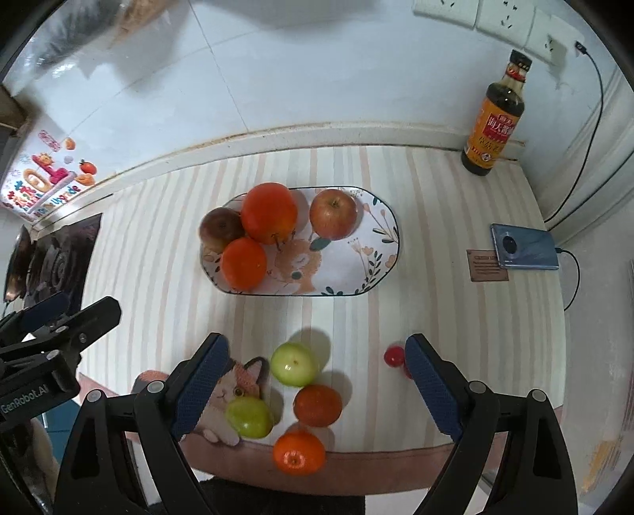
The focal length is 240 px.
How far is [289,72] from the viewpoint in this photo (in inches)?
10.31

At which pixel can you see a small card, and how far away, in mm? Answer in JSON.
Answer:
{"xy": [488, 264], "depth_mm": 299}

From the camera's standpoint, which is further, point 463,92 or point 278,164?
point 278,164

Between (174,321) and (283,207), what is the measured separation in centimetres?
24.3

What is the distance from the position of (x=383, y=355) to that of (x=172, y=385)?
0.859 ft

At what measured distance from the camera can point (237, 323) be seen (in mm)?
320

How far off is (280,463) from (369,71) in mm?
521

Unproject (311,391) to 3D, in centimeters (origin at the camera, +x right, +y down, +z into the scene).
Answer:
(-0.5, 13.3, 24.5)

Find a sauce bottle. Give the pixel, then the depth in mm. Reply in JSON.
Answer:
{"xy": [494, 118], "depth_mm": 230}

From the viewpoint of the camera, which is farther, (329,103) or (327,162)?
(327,162)

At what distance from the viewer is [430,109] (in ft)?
1.009

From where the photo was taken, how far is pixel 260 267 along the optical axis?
0.947ft

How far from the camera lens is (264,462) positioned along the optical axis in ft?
0.829

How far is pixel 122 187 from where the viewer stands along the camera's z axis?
0.453m

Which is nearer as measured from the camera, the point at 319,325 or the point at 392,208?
the point at 319,325

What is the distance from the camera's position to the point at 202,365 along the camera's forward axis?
0.084 metres

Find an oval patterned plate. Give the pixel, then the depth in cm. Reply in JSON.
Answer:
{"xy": [356, 273], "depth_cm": 31.2}

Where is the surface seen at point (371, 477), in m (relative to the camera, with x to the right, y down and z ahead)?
(0.073, 0.275, 0.231)

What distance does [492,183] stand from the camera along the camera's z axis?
0.339 m

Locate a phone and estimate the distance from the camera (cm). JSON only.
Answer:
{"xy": [524, 247], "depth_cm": 29.1}

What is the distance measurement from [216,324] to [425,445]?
33.5 cm
